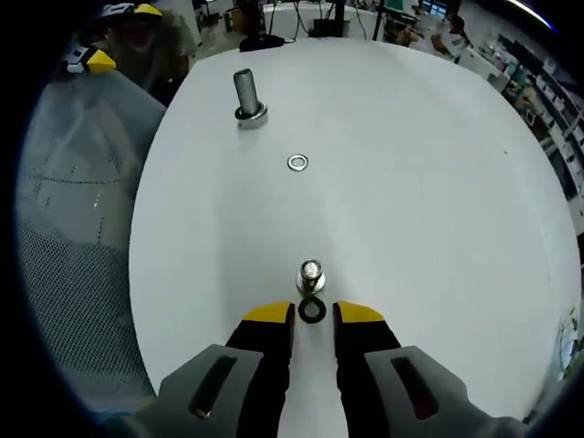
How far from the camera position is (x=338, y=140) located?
7.69 inches

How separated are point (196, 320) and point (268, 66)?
0.412m

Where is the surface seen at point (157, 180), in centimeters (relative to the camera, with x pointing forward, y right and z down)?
(17.7, -17.5, -4.5)

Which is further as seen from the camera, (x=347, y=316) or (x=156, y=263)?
(x=156, y=263)

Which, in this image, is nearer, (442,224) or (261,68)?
(442,224)

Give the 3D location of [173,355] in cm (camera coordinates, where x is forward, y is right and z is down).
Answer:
(10.7, -11.5, 12.2)

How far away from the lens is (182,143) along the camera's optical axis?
0.199m

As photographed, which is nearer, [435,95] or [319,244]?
[319,244]

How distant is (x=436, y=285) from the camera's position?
0.445ft

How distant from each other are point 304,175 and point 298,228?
0.052 m

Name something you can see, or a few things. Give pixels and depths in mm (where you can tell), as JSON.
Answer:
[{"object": "white table", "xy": [411, 182], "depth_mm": 176}, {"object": "dark washer", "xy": [312, 309], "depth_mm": 126}, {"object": "small threaded stud", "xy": [310, 272]}, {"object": "loose silver washer", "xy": [297, 162], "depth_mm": 182}, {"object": "larger upright bolt", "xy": [246, 96], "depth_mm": 163}]

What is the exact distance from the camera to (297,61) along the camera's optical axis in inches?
11.50

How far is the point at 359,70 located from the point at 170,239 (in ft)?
1.331

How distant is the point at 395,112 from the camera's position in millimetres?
224

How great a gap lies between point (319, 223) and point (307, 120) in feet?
0.425

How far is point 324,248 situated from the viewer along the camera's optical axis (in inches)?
5.89

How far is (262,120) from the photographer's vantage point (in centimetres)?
19.5

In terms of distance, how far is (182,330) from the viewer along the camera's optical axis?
0.387 feet
